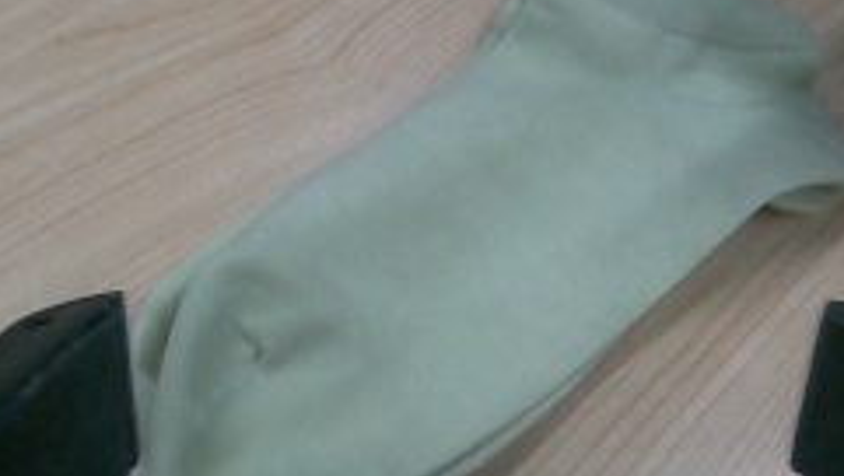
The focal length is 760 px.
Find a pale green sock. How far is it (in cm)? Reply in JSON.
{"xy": [386, 320], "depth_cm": 16.0}
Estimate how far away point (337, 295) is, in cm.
15.7
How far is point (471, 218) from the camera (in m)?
0.17
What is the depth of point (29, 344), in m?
0.08
